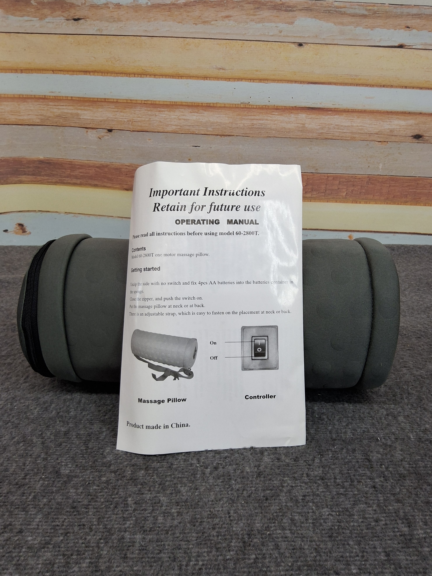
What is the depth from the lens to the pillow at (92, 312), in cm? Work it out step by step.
Opposite edges: (16, 310), (399, 312)
Physical size across the line of sight ≈ 34.9 cm
Size in the image = sqrt((399 - 16)^2 + (312 - 310)^2) = 383 px
Focal length ≈ 420 px
Depth = focal length * physical size / size in the image = 420 * 34.9 / 383 = 38.3 cm
